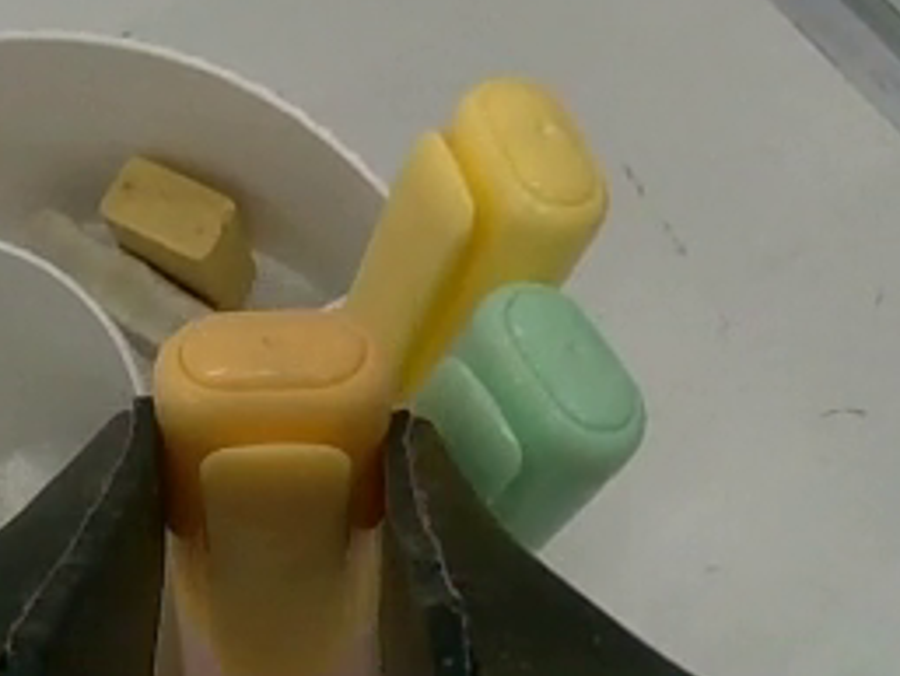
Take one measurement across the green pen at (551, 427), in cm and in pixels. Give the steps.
True span: about 2.2 cm
Opposite edges: (459, 335), (605, 481)
Apparent span = sqrt((605 - 459)^2 + (481 - 335)^2) = 206 px
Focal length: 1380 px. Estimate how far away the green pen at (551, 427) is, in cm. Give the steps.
Distance = focal length * true span / apparent span = 1380 * 2.2 / 206 = 14.7 cm
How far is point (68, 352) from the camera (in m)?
0.19
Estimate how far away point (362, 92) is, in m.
0.31
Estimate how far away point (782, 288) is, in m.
0.29
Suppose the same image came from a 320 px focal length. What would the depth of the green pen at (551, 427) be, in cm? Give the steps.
Distance = focal length * true span / apparent span = 320 * 2.2 / 206 = 3.4 cm
